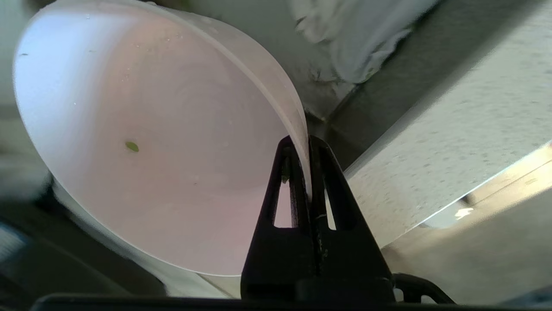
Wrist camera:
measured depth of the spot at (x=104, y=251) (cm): 44.5
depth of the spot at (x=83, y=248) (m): 0.430
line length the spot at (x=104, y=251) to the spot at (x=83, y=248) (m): 0.030
